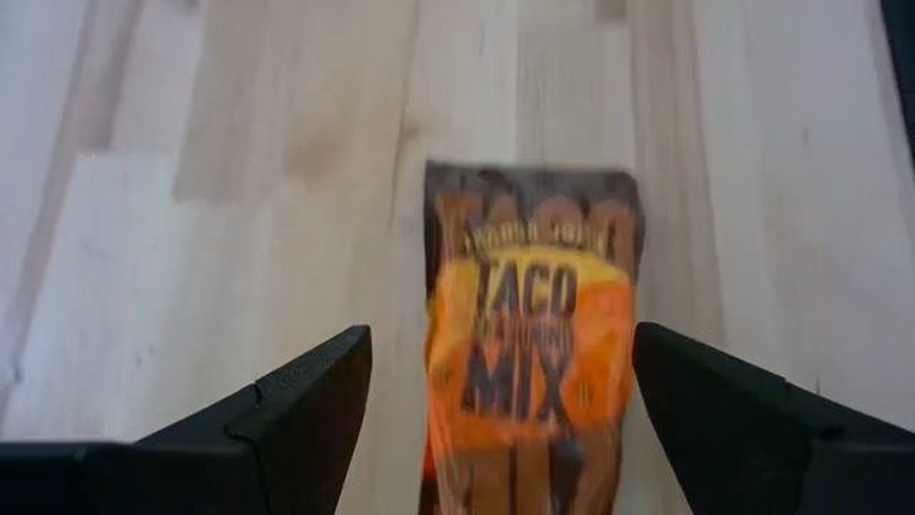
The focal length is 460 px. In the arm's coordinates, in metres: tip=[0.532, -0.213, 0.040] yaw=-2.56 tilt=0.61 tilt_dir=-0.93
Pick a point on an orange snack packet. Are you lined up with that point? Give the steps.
Orange snack packet: at (535, 231)
Spot straight below the gripper: (500, 352)
Offset right in the image ≈ 0.013 m
Offset up in the image ≈ 0.042 m
Image right, in the arm's axes = (cos(yaw), sin(yaw)) = (cos(-2.56), sin(-2.56)) = (-0.836, -0.549)
Image up, in the arm's axes = (-sin(yaw), cos(yaw)) = (0.549, -0.836)
Move = offset right × image right + offset up × image up = 0.013 × (-0.836, -0.549) + 0.042 × (0.549, -0.836) = (0.012, -0.042) m
Target = tip + move = (0.532, -0.213) + (0.012, -0.042) = (0.544, -0.255) m
Distance to move = √(0.012² + (-0.042)²) = 0.044 m
Lined up (within 0.02 m)? 0.044 ≥ 0.02, so no
